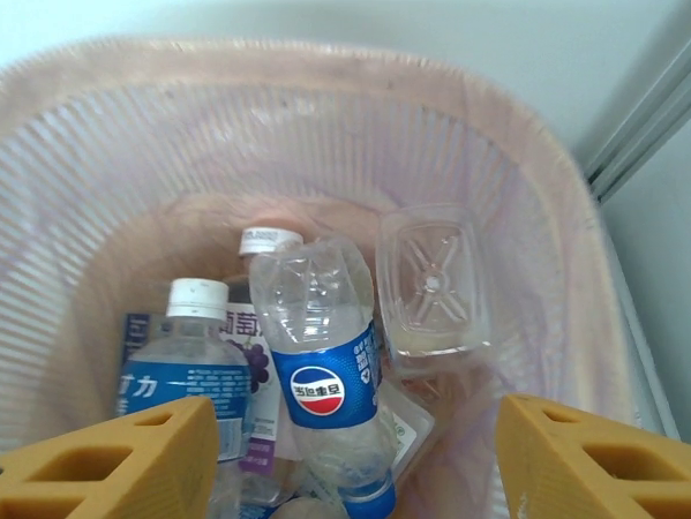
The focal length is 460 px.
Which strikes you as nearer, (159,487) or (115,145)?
(159,487)

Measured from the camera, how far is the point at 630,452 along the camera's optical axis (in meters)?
0.07

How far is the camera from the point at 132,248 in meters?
0.26

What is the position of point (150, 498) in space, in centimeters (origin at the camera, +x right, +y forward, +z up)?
(-2.8, 6.7, -3.5)

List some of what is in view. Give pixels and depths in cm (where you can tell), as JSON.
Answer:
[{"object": "clear blue-labelled bottle", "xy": [324, 368]}, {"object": "square clear tub", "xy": [432, 284]}, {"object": "white-capped bottle", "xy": [192, 368], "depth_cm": 21.4}]

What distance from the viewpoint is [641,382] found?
424 mm

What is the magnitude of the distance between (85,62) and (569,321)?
0.21 metres

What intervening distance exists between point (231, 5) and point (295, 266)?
22.7cm

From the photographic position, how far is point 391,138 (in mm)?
209

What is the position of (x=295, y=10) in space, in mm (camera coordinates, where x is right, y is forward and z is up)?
(-38, 345, 191)

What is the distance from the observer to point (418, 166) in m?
0.22

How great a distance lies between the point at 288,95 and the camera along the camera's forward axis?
0.20 meters

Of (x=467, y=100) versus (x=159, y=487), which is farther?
(x=467, y=100)

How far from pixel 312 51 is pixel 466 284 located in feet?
0.39

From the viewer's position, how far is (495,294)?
19.5cm

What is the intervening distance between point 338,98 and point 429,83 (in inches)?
1.59

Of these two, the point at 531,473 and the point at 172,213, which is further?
the point at 172,213

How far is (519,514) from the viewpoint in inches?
3.29
